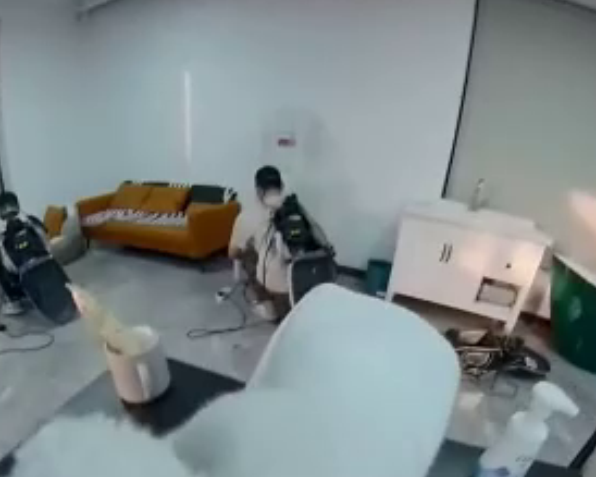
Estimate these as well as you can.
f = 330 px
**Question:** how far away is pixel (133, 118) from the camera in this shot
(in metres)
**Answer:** 4.75 meters

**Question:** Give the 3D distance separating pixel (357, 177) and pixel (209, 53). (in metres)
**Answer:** 2.39 meters

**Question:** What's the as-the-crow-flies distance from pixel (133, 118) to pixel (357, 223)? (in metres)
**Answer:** 3.48 meters

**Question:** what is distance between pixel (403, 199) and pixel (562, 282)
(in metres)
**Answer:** 1.80 meters

